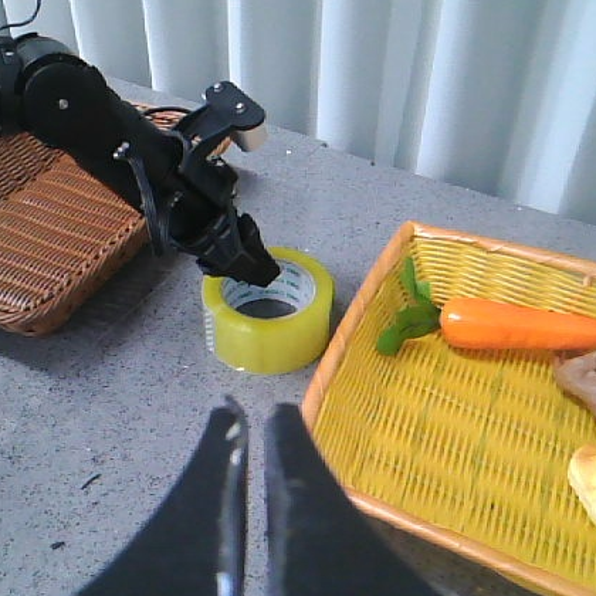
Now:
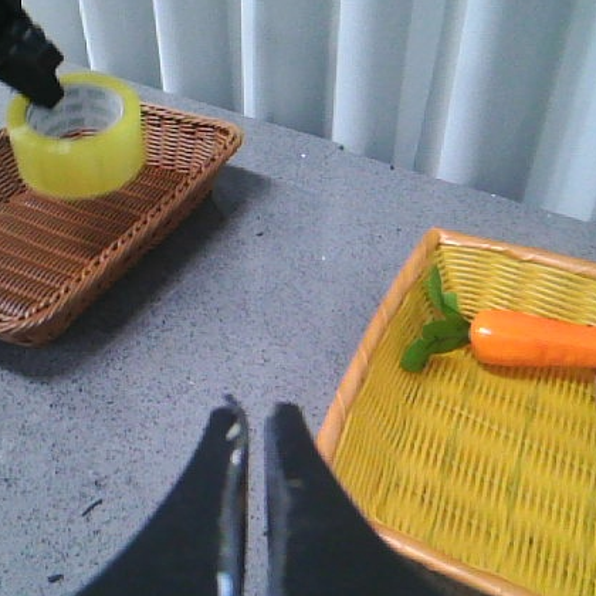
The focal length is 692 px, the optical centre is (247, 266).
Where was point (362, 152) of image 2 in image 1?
[344, 149]
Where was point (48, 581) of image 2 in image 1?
[51, 547]
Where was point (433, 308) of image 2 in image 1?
[407, 296]
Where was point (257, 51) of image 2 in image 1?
[243, 52]
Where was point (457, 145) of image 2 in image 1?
[433, 142]
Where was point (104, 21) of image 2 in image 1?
[95, 23]
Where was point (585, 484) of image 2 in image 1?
[543, 455]
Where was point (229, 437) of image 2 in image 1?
on the gripper
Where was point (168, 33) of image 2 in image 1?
[157, 34]
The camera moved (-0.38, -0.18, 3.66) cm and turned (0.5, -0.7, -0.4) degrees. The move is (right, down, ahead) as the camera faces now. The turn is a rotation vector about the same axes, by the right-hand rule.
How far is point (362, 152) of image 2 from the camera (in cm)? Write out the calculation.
Same point in image 1: (344, 149)
Lens distortion: small
Corrected for the turn = (344, 149) rotated by (-0.5, 0.7, 0.4) degrees = (353, 156)
Shift in x = 353 - 362 = -9 px, too small to triangulate
Estimated depth: about 82.5 cm
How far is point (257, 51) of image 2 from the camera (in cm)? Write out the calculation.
Same point in image 1: (243, 52)
Lens distortion: small
Corrected for the turn = (243, 52) rotated by (-0.5, 0.7, 0.4) degrees = (253, 59)
Shift in y = 59 - 51 = 8 px, too small to triangulate
Estimated depth: about 82.2 cm
